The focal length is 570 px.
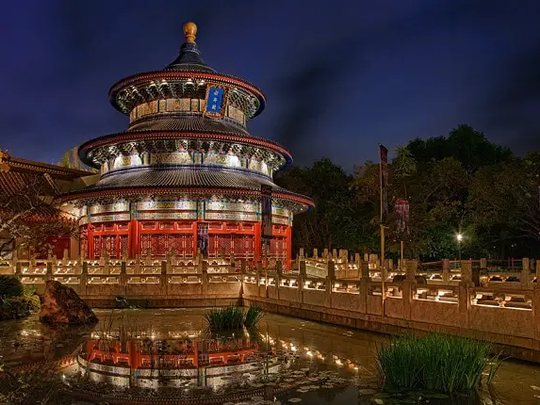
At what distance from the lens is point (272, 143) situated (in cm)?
3869

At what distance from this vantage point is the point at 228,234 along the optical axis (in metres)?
35.8

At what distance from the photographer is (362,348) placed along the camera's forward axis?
1432cm

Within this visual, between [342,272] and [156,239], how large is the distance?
11.7 metres

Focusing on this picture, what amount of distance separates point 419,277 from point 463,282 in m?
5.34

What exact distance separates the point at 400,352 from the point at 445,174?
39.0m

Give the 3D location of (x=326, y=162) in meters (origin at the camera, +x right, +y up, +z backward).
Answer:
(6.09, 4.32, -61.59)

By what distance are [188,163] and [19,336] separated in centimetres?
2221

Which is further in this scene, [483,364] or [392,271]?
[392,271]

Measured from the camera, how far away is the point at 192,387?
10.1 metres

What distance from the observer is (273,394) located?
31.9 feet

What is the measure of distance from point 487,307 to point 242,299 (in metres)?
13.4

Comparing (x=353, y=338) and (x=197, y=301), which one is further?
(x=197, y=301)

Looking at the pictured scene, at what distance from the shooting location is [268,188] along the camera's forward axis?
28.4m

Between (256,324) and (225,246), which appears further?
(225,246)

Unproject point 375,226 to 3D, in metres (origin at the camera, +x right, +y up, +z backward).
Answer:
(8.96, -2.04, -48.54)

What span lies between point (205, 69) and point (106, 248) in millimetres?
14755

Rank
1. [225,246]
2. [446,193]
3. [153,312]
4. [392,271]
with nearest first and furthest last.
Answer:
[153,312] < [392,271] < [225,246] < [446,193]

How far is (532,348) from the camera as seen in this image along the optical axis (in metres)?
12.1

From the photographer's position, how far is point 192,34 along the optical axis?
45.8 meters

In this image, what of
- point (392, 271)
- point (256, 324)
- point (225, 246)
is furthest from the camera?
point (225, 246)

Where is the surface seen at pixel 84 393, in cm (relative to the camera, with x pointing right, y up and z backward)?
(-318, -326, -976)

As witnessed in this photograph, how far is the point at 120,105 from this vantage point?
44140mm
